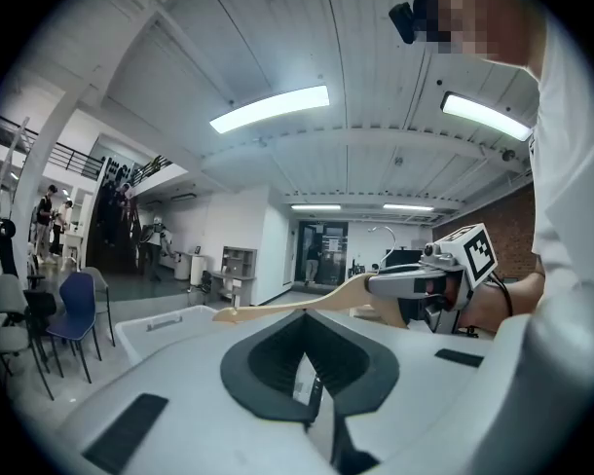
1. depth of point <178, 135>
Around 5.5 feet.
2. Point <266, 201> and point <302, 222>: which of them is farther from the lens?
Point <302, 222>.
3. Estimate how far from the lens point <290, 158> is.
Around 7.6 feet.
